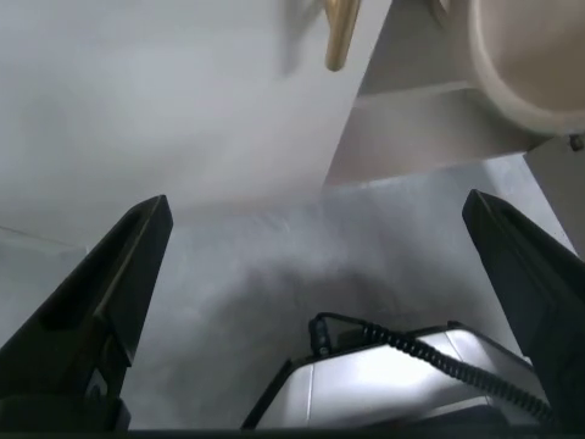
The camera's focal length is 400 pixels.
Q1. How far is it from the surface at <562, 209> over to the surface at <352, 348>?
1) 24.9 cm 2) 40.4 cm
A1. 2

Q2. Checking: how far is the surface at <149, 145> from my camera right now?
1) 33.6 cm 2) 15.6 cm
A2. 1

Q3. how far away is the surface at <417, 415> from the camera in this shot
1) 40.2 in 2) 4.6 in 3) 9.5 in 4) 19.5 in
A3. 4

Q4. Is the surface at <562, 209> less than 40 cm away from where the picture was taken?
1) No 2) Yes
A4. 1

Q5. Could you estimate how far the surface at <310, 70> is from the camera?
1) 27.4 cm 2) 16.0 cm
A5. 1

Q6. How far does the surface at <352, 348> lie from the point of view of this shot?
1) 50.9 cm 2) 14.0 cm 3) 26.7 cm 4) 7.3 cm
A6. 1

